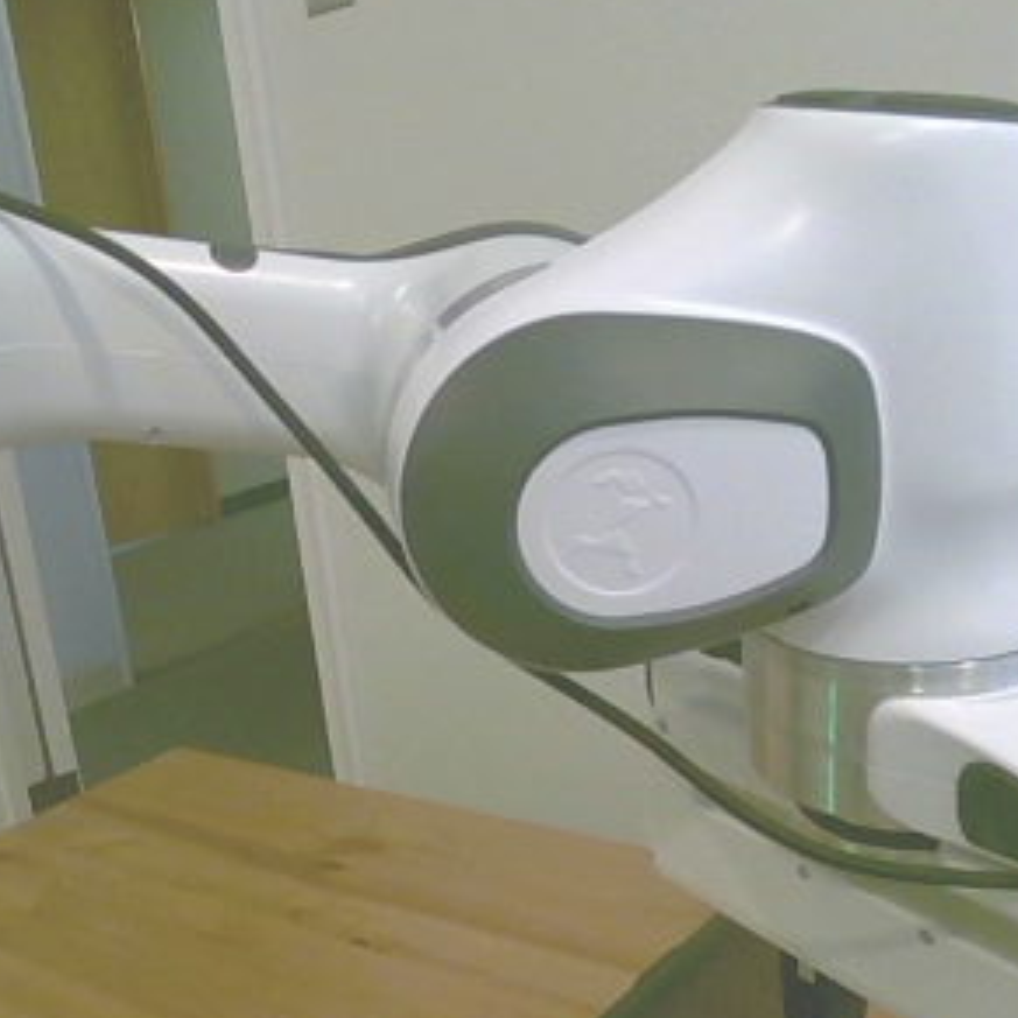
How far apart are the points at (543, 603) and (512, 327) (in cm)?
6.2
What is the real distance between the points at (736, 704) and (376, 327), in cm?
16.1
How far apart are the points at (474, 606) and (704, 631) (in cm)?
5.4
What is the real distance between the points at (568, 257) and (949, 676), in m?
0.137
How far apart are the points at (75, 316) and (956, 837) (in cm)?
27.1
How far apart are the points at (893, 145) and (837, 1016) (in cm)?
26.9
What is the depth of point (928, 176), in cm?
29.6
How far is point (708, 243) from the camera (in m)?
0.306
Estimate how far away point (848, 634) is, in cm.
33.7
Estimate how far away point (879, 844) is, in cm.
36.7
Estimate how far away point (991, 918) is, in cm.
35.7
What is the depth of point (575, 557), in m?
0.303
